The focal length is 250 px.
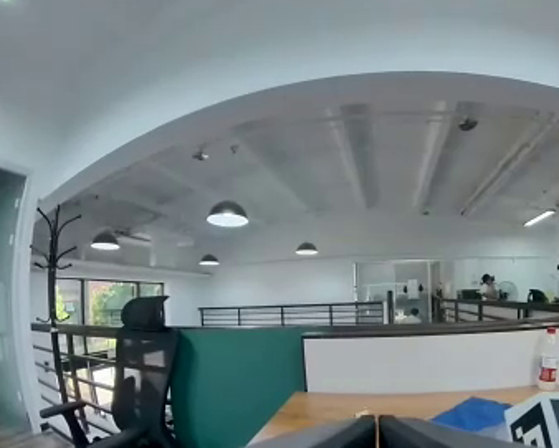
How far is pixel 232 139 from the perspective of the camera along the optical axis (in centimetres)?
368.7

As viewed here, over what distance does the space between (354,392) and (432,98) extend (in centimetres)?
141.6

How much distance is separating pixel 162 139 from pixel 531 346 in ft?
7.210

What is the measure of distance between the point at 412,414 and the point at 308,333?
45.4 cm

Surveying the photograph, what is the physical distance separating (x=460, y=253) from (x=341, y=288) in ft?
8.231

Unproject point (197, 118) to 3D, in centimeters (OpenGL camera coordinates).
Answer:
(-47.9, 60.5, -151.7)

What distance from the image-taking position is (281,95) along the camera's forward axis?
4.327 ft

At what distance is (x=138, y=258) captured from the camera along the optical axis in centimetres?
522.3

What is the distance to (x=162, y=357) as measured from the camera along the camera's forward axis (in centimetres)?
103.4

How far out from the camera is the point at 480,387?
52.5 centimetres

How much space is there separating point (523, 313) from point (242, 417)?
272.6cm

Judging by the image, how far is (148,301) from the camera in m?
1.204

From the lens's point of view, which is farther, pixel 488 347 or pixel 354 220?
pixel 354 220

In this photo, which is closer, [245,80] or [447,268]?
[245,80]

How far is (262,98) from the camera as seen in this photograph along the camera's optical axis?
135.1cm

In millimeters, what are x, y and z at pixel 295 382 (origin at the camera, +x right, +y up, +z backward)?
(26, -581, -823)

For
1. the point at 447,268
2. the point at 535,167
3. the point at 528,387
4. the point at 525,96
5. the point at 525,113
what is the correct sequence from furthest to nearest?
1. the point at 447,268
2. the point at 535,167
3. the point at 525,113
4. the point at 525,96
5. the point at 528,387

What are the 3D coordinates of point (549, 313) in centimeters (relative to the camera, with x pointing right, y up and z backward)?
(218.7, -60.1, -117.5)

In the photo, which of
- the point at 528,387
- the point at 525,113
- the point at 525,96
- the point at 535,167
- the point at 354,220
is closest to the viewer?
the point at 528,387

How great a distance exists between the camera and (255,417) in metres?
0.851

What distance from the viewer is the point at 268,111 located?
143.6 cm

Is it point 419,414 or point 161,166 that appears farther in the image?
point 161,166

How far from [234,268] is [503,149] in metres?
5.654
